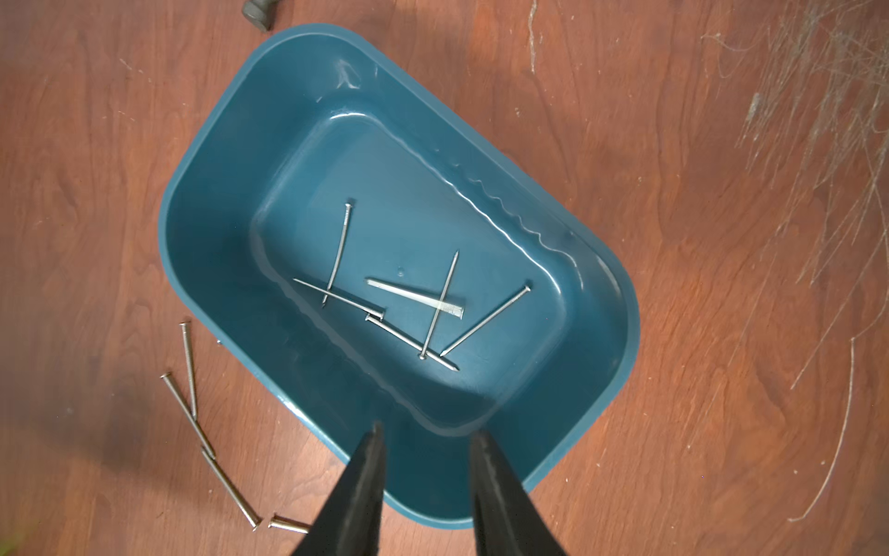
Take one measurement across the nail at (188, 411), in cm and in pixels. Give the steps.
Real size ≈ 7.2 cm
Edges: (164, 373), (215, 455)
Size in the image = √((215 - 164)² + (455 - 373)²) = 97 px
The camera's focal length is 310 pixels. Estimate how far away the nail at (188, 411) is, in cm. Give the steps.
Depth = focal length × real size / size in the image = 310 × 7.2 / 97 = 23.0 cm
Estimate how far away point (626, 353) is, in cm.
14.5
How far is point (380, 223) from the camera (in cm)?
22.1
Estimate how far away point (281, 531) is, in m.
0.246
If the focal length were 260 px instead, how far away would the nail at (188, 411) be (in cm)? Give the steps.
Depth = focal length × real size / size in the image = 260 × 7.2 / 97 = 19.3 cm
